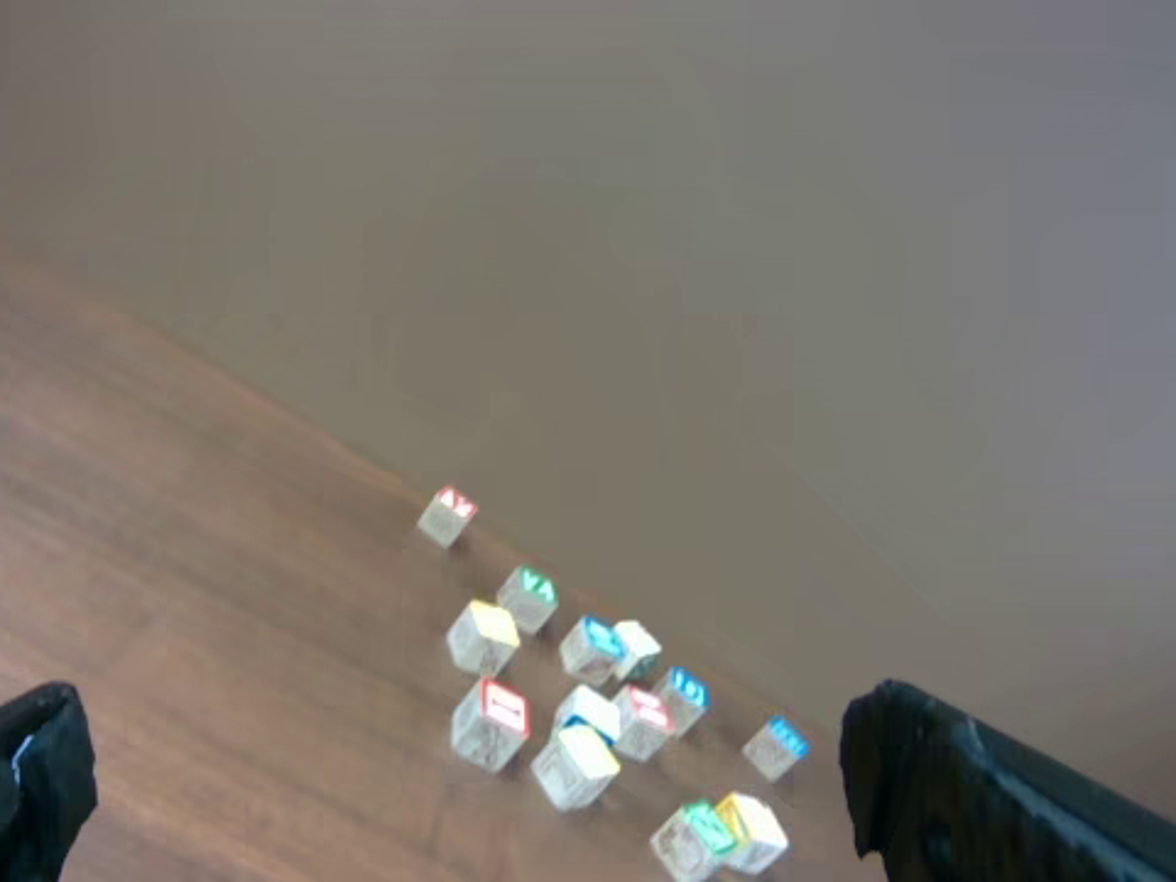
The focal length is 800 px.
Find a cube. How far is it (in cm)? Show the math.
Position in the image: (493, 709)
Opposite edges: (465, 759), (514, 694)
Size in the image = √((514 − 465)² + (759 − 694)²) = 81 px
Physical size ≈ 4.2 cm
Depth = focal length × physical size ÷ size in the image = 800 × 4.2 ÷ 81 = 41.5 cm
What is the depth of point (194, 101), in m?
0.566
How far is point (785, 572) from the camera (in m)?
0.662
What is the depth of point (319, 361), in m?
0.626
